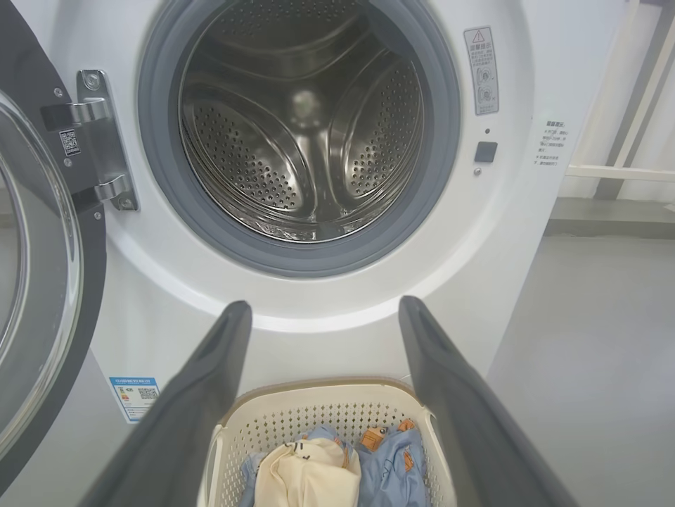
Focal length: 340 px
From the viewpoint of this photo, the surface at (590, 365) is 75.0 cm away.
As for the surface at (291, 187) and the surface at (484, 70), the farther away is the surface at (291, 187).
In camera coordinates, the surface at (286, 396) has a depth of 49.6 cm.
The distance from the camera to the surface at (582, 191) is 159.7 cm.
